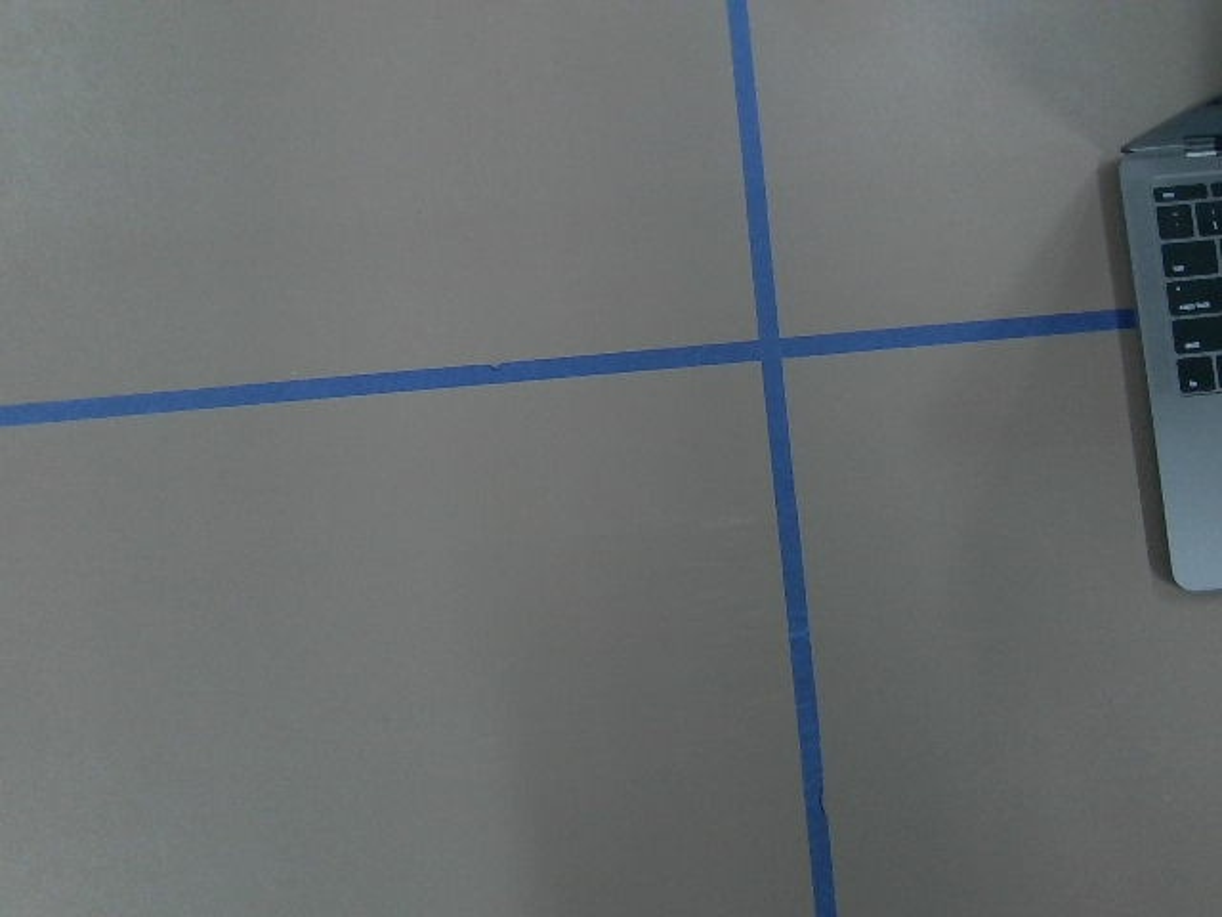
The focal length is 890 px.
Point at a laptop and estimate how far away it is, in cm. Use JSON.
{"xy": [1173, 163], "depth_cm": 42.6}
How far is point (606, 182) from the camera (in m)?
0.433
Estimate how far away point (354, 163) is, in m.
0.434
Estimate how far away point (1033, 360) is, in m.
0.430
